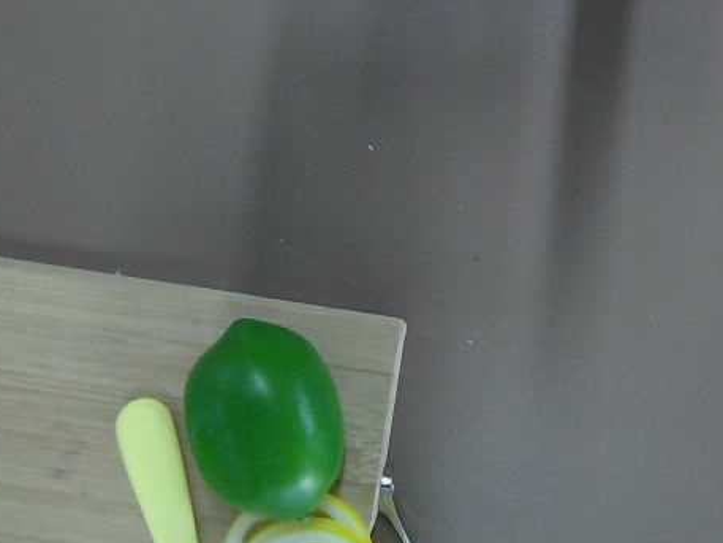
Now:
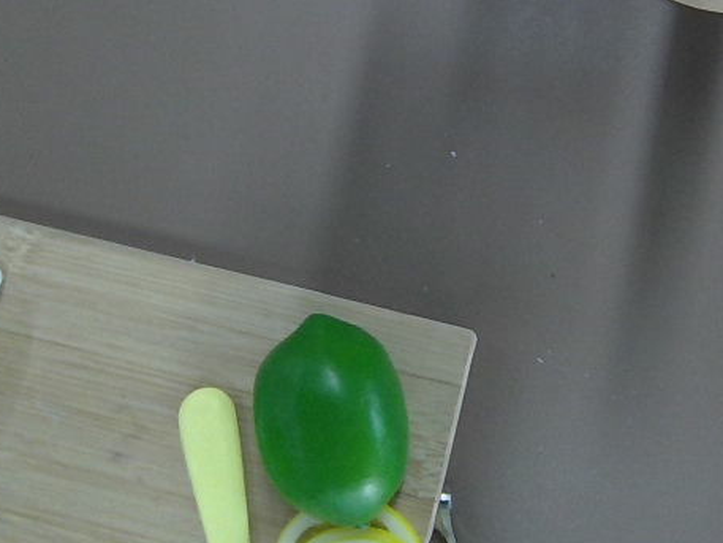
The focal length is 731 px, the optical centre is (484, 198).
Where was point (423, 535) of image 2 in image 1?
[367, 519]
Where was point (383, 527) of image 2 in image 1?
[327, 516]
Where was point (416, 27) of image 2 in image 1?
[323, 23]
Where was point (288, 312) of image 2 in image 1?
[216, 318]
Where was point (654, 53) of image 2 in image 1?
[560, 34]
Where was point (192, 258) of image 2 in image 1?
[116, 271]
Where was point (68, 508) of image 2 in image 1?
[14, 527]
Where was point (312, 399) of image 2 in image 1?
[241, 404]
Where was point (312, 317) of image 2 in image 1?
[237, 322]
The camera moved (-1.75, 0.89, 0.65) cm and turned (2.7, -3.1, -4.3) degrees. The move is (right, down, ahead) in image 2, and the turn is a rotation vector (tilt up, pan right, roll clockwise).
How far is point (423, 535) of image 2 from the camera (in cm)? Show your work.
In image 1: (367, 519)
Lens distortion: small
With the camera's turn undone = (367, 519) rotated by (-2.7, 3.1, 4.3) degrees = (380, 550)
Disparity in x = 380 − 423 = -43 px
Pixels from centre = 380 − 484 = -104 px
Depth = (focal length × move right − pixels from centre × move ahead) ÷ disparity = (731 × (-1.75) − (-104) × 0.65) ÷ (-43) = (-1279.25 − (-67.6)) ÷ (-43) = -1211.65 ÷ (-43) = 28.2 cm
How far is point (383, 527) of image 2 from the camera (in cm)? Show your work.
In image 1: (327, 516)
Lens distortion: small
With the camera's turn undone = (327, 516) rotated by (-2.7, 3.1, 4.3) degrees = (340, 543)
Disparity in x = 340 − 383 = -43 px
Pixels from centre = 340 − 484 = -144 px
Depth = (focal length × move right − pixels from centre × move ahead) ÷ disparity = (731 × (-1.75) − (-144) × 0.65) ÷ (-43) = (-1279.25 − (-93.6)) ÷ (-43) = -1185.65 ÷ (-43) = 27.6 cm
